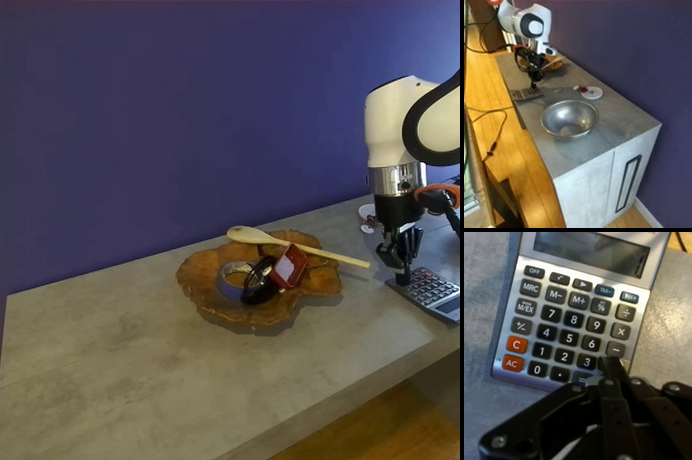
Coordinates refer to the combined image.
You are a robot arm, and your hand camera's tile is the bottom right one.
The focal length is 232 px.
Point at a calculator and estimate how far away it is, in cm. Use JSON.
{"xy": [565, 315], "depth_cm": 17.1}
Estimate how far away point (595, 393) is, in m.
0.126
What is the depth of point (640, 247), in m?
0.169
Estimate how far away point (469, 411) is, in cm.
18.4
